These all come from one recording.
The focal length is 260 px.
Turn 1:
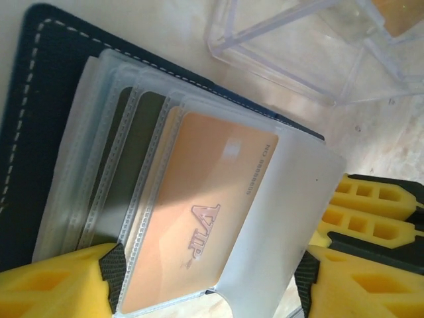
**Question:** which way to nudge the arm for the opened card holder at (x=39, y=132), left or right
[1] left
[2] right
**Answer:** 1

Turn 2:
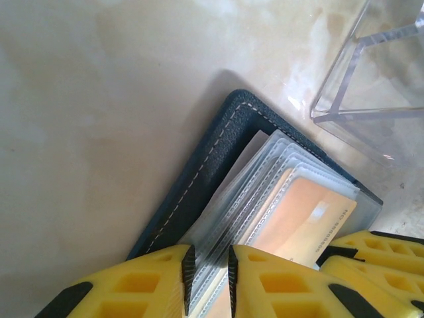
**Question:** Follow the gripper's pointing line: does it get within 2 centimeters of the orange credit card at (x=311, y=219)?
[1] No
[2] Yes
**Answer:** 1

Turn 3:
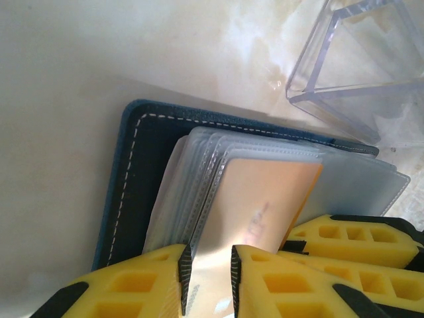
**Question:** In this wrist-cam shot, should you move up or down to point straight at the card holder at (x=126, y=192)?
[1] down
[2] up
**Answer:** 2

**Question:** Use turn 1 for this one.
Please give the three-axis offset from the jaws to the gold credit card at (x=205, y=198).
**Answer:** left: 0.2 centimeters; up: 1.5 centimeters; forward: 1.5 centimeters

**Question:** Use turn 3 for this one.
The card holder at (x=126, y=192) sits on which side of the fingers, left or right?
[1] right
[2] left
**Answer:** 2

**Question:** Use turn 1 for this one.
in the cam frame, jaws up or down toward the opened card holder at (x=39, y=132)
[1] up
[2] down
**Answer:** 1

